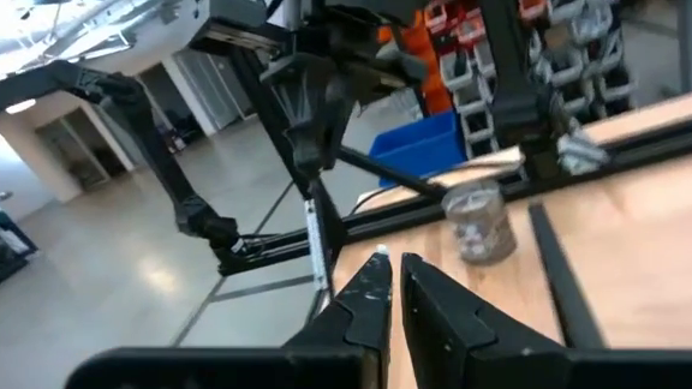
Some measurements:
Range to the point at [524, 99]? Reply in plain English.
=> The point at [524, 99] appears at a camera distance of 522 mm.
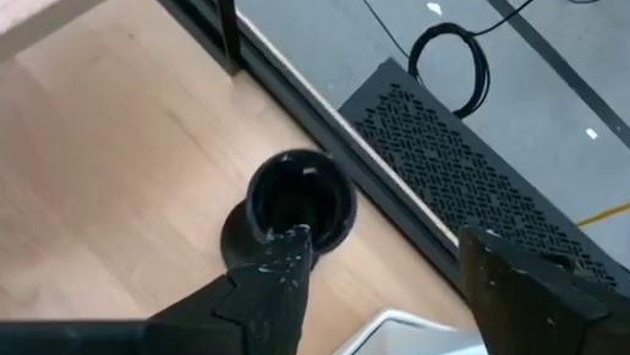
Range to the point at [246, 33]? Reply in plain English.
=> The point at [246, 33] appears at a camera distance of 288 mm.
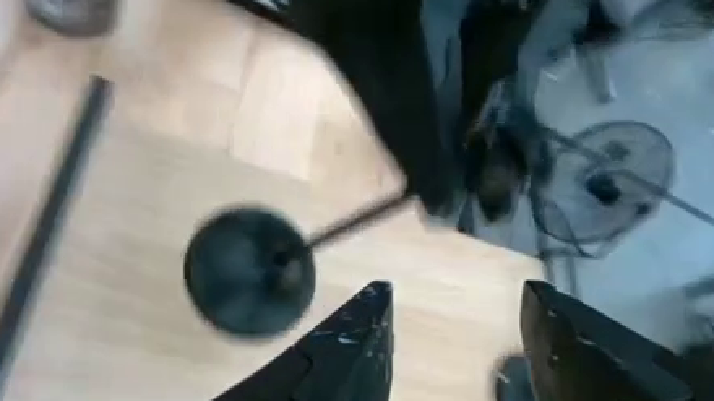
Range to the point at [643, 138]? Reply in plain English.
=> The point at [643, 138] appears at a camera distance of 1771 mm.
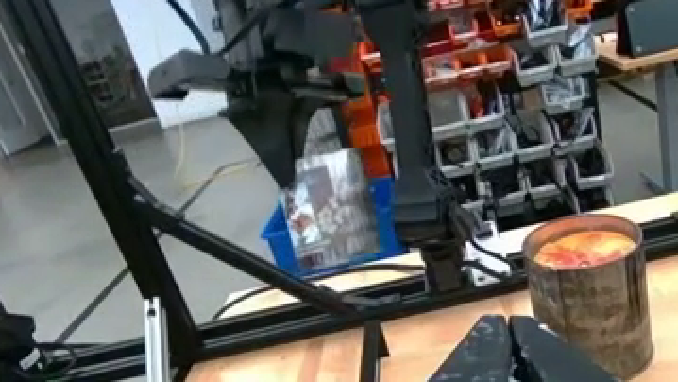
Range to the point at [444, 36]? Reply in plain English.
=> The point at [444, 36] appears at a camera distance of 2385 mm.
